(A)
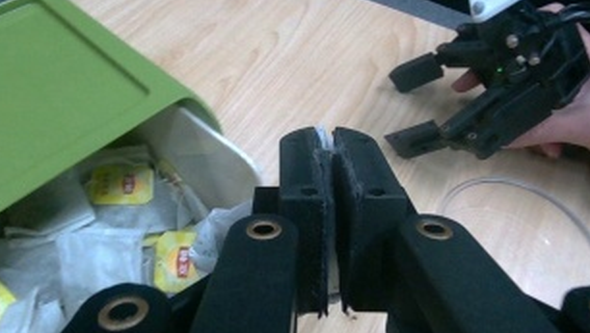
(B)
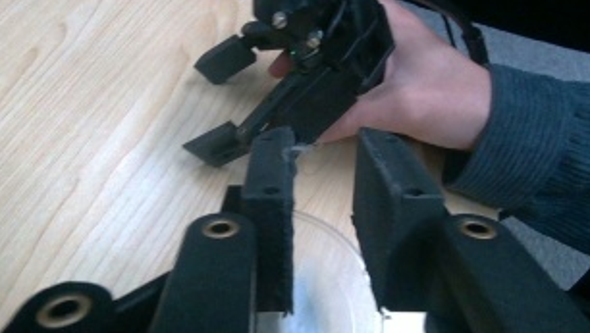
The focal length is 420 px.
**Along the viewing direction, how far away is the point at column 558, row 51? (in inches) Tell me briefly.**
Estimated at 51.0 inches.

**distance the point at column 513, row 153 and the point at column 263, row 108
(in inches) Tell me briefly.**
Close to 5.6 inches.

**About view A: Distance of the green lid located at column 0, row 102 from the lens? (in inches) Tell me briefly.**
Looks like 6.8 inches.

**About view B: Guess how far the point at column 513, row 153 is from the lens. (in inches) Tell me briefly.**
Maybe 9.3 inches.

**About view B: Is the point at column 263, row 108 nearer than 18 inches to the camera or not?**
Yes

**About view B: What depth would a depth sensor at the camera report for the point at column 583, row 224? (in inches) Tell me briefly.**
9.9 inches, roughly.

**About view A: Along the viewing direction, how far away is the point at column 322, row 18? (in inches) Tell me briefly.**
Maybe 16.8 inches.

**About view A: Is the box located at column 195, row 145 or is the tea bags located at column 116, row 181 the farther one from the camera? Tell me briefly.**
Looks like the tea bags.

